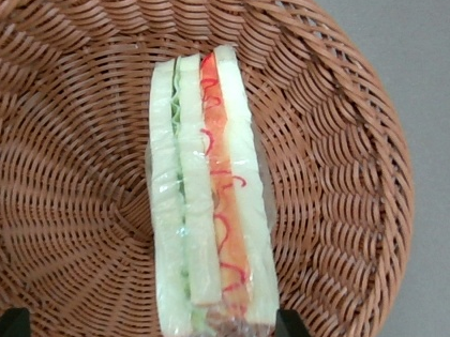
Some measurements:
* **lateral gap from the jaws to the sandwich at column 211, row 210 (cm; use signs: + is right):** 2
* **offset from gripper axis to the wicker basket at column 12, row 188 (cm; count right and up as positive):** (-10, 3)
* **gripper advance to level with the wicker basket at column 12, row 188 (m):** 0.12
